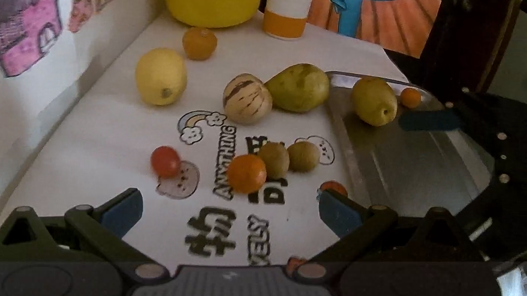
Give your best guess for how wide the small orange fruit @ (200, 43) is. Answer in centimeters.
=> Close to 4.6 cm.
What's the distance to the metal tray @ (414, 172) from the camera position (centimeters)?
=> The camera is 24.1 cm from the metal tray @ (414, 172).
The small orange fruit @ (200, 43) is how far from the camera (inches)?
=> I'd estimate 13.7 in.
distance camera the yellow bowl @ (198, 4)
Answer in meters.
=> Its depth is about 0.401 m.
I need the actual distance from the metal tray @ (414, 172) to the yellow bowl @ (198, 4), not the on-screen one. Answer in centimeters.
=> Roughly 37.5 cm.
